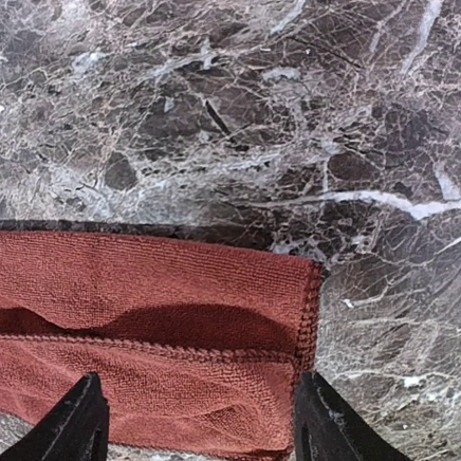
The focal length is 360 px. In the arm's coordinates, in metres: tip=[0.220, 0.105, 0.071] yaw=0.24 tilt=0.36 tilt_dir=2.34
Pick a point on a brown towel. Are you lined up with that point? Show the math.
Brown towel: pixel (196, 333)
Going straight down, the gripper lands at: (226, 314)
Offset right in the image ≈ -0.013 m
Offset up in the image ≈ -0.011 m
Image right, in the arm's axes = (cos(yaw), sin(yaw)) = (cos(0.24), sin(0.24)) = (0.971, 0.238)
Image up, in the arm's axes = (-sin(yaw), cos(yaw)) = (-0.238, 0.971)
Move = offset right · image right + offset up · image up = -0.013 · (0.971, 0.238) + (-0.011) · (-0.238, 0.971) = (-0.010, -0.014) m
Goal = tip + move = (0.220, 0.105) + (-0.010, -0.014) = (0.210, 0.091) m
Length of the move = √((-0.010)² + (-0.014)²) = 0.017 m
Lined up (within 0.02 m)? 0.017 < 0.02, so yes
